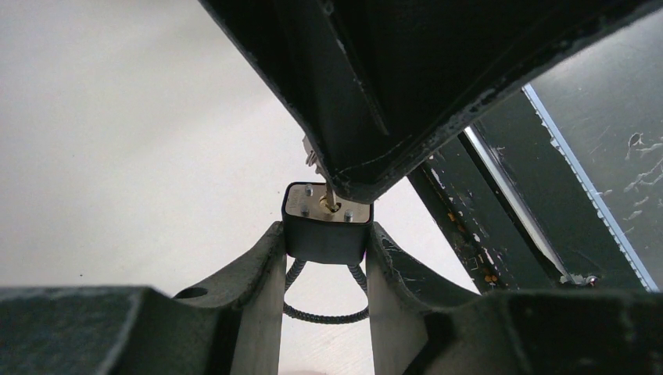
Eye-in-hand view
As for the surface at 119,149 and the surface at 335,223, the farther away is the surface at 119,149.
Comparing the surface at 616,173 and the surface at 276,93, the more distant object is the surface at 616,173.
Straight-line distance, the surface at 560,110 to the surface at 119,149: 444 mm.
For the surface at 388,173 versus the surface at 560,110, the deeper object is the surface at 560,110.
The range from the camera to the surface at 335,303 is 349 mm.
